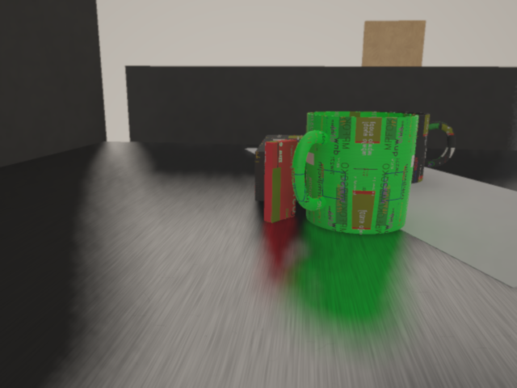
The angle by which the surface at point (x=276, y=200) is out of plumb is 0°.
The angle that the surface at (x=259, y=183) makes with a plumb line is 0°.
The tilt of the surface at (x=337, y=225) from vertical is 3°.
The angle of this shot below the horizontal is 14°.
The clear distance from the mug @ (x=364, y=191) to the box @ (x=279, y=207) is 7 millimetres.
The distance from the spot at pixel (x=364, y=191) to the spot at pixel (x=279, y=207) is 78 millimetres.
